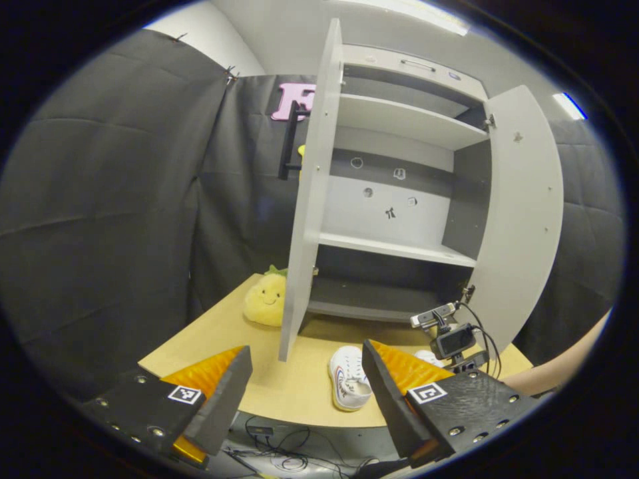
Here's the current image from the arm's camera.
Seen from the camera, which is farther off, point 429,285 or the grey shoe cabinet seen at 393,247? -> Point 429,285
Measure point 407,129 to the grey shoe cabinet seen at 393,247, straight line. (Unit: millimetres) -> 465 millimeters
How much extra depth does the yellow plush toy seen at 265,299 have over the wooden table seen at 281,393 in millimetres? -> 264 millimeters
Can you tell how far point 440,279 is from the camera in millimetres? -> 675 millimeters
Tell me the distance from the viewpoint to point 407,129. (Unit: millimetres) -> 592 millimeters
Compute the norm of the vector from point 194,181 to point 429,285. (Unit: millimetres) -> 1196 millimeters
